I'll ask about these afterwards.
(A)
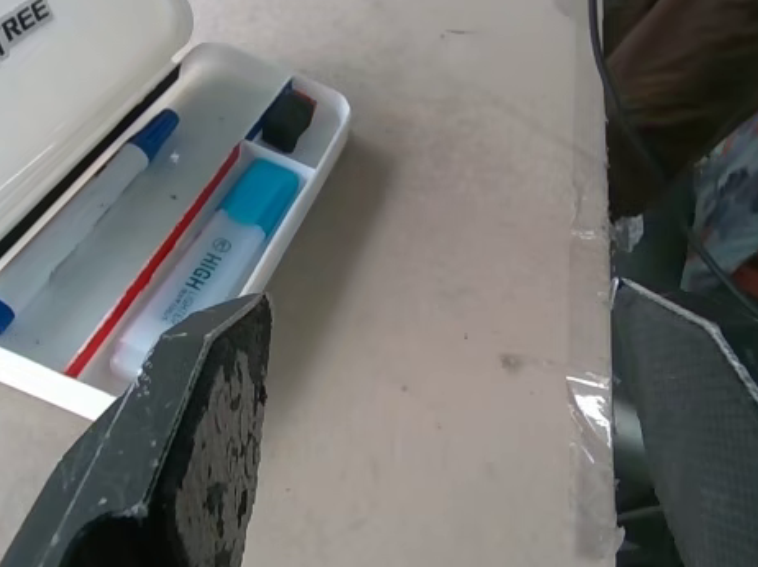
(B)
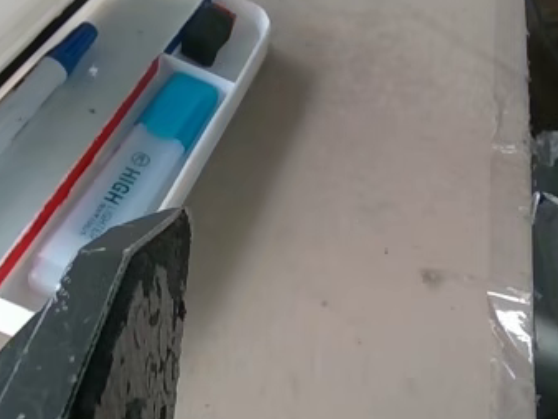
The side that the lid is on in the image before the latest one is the left.
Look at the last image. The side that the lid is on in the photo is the left.
